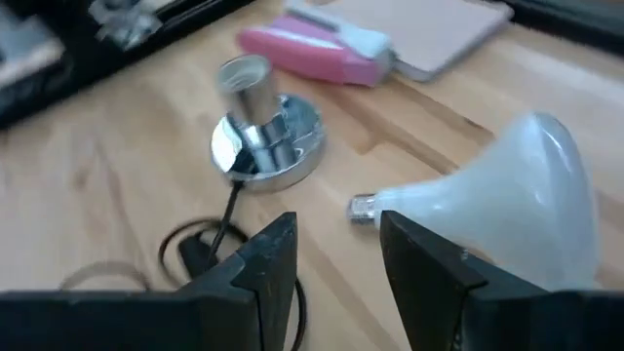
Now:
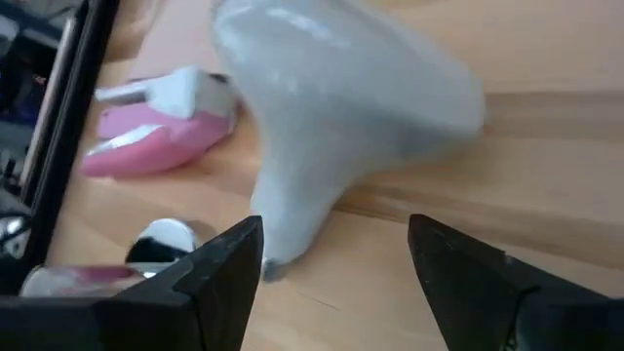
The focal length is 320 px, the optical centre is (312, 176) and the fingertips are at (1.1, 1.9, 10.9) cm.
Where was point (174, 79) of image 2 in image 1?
[371, 33]
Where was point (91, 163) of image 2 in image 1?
[256, 35]
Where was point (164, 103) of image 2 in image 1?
[350, 40]
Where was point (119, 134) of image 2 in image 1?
[297, 32]
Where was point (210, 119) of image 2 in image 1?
[374, 69]
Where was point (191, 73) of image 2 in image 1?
[387, 39]
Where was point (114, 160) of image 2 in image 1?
[287, 46]
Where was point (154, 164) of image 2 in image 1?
[308, 66]
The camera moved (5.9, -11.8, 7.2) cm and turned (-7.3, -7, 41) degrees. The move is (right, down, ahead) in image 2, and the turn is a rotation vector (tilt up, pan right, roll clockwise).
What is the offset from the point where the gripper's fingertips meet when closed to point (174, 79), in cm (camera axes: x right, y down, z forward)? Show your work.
Same point in image 1: (371, 33)
Lens distortion: small
With the camera's turn undone = (371, 33) rotated by (7.3, 7, -41) degrees = (281, -36)
Parallax in y = -36 - 79 = -115 px
Pixels from centre = -36 - 176 = -212 px
Depth = (focal length · move down - pixels from centre · move ahead) / parallax = (320 · (-11.8) - (-212) · 7.2) / (-115) = (-3776 - (-1526.4)) / (-115) = -2249.6 / (-115) = 19.6 cm
Right of the camera ≈ -8.6 cm
Down from the camera ≈ -6.0 cm
Offset = (right, down, depth) - fingertips = (-8.6, -6.0, 19.6) - (1.1, 1.9, 10.9) = (-9.7, -7.9, 8.7) cm
Between the fingers? no
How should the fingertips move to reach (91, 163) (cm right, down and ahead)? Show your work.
Same point in image 1: (256, 35)
Lens distortion: small
With the camera's turn undone = (256, 35) rotated by (7.3, 7, -41) degrees = (196, 54)
Parallax in y = 54 - 163 = -109 px
Pixels from centre = 54 - 176 = -122 px
Depth = (focal length · move down - pixels from centre · move ahead) / parallax = (320 · (-11.8) - (-122) · 7.2) / (-109) = (-3776 - (-878.4)) / (-109) = -2897.6 / (-109) = 26.6 cm
Right of the camera ≈ -18.6 cm
Down from the camera ≈ -1.1 cm
Offset = (right, down, depth) - fingertips = (-18.6, -1.1, 26.6) - (1.1, 1.9, 10.9) = (-19.7, -3.0, 15.7) cm
Between the fingers? no
